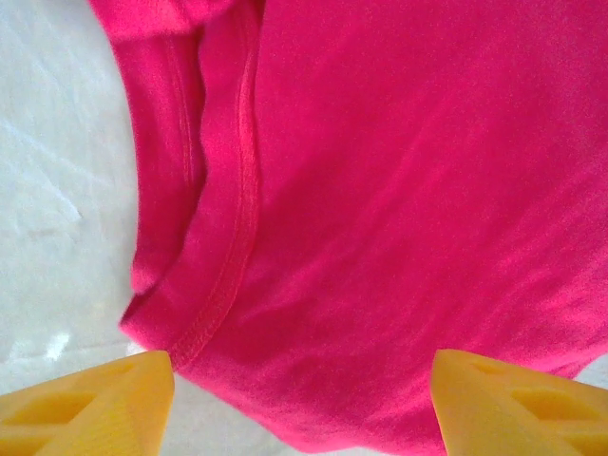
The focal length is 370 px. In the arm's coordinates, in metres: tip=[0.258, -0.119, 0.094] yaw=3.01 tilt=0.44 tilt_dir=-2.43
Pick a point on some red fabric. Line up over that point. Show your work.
Red fabric: pixel (452, 187)
Spot straight below the gripper: (257, 302)
Error right in the picture ≈ 0.081 m
Error up in the picture ≈ 0.043 m
Picture right, in the arm's axes = (cos(yaw), sin(yaw)) = (cos(3.01), sin(3.01)) = (-0.991, 0.131)
Picture up, in the arm's axes = (-sin(yaw), cos(yaw)) = (-0.131, -0.991)
Move = error right * picture right + error up * picture up = 0.081 * (-0.991, 0.131) + 0.043 * (-0.131, -0.991) = (-0.086, -0.032) m
New position = tip + move = (0.258, -0.119) + (-0.086, -0.032) = (0.172, -0.151) m
Length of the move = sqrt((-0.086)^2 + (-0.032)^2) = 0.092 m
Lined up already (within 0.02 m)? 0.092 >= 0.02, so no
